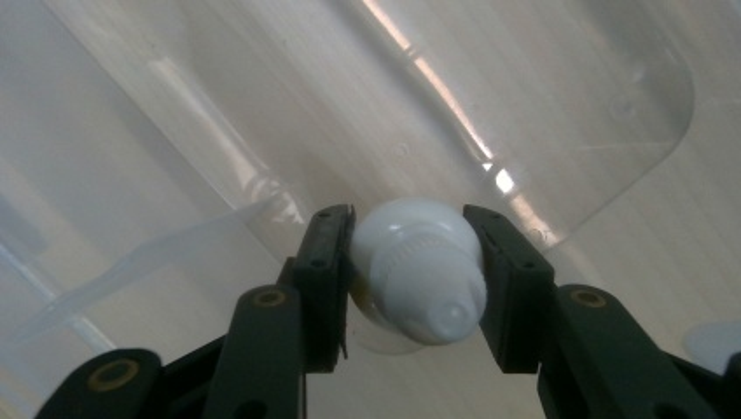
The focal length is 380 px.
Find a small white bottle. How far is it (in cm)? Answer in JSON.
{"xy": [420, 266], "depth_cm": 7.2}
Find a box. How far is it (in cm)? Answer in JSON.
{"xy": [560, 105], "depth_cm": 15.5}
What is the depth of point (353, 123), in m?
0.15
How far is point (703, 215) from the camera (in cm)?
16.7
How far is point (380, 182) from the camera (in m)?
0.16
